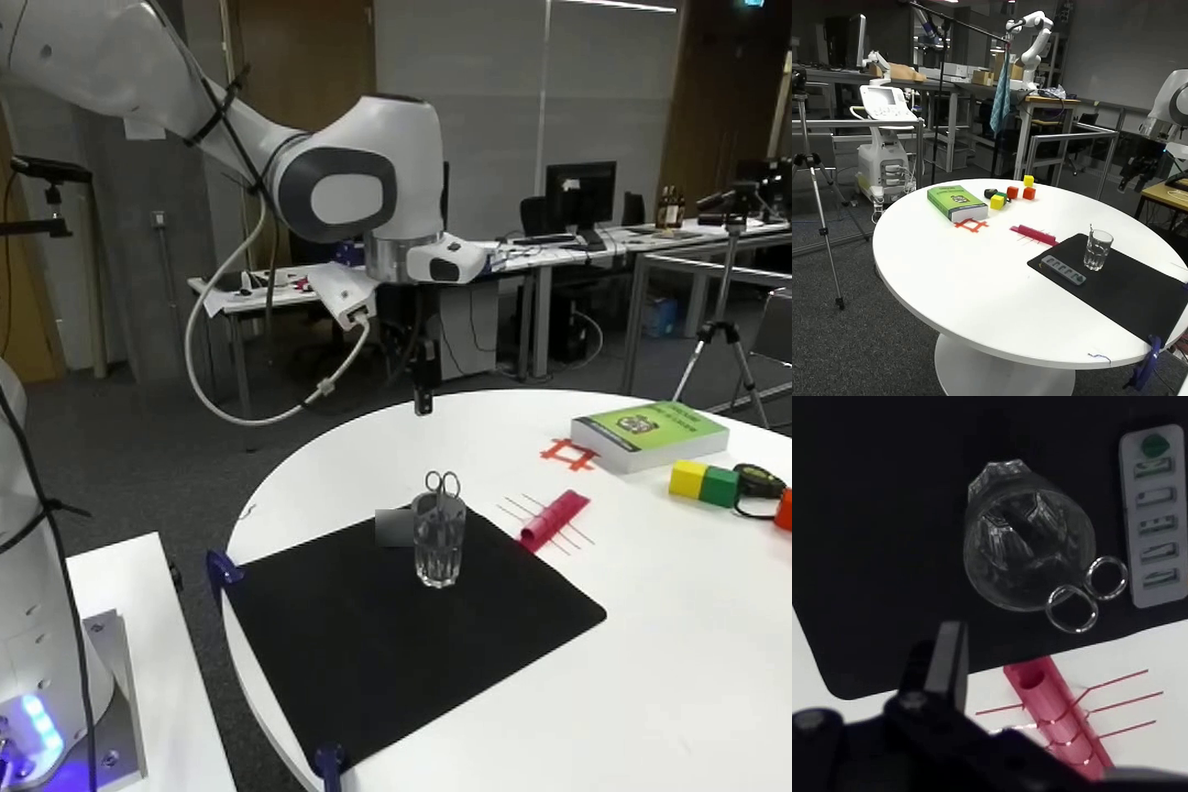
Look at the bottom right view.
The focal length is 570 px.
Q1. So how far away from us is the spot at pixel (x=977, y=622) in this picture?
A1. 484 mm

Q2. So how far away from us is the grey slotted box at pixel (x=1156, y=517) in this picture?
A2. 449 mm

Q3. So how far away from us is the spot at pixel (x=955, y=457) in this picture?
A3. 422 mm

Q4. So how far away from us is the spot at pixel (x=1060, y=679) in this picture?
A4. 516 mm

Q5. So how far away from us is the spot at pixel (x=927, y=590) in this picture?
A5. 467 mm

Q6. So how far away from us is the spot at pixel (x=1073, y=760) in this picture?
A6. 536 mm

